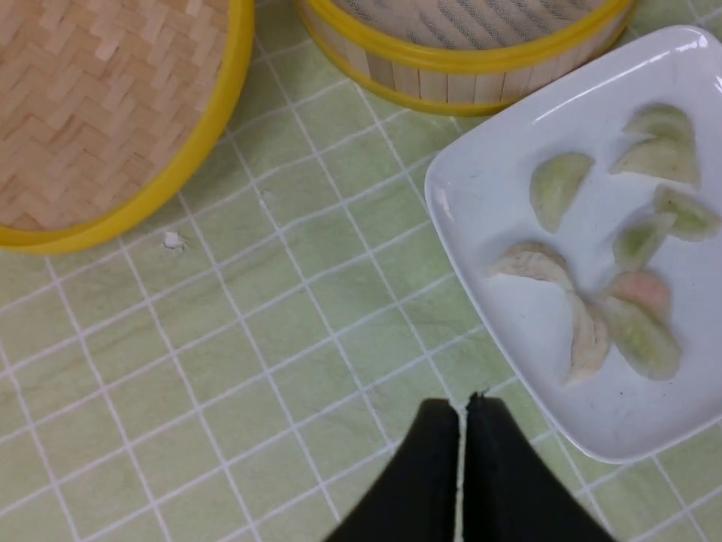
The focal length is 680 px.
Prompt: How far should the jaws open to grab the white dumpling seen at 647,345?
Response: 1.2 in

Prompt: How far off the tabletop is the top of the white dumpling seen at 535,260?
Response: 1.1 in

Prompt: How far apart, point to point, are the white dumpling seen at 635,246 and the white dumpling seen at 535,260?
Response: 2.6 in

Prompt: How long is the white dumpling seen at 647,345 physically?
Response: 2.4 in

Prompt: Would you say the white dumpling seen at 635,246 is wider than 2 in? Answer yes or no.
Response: no

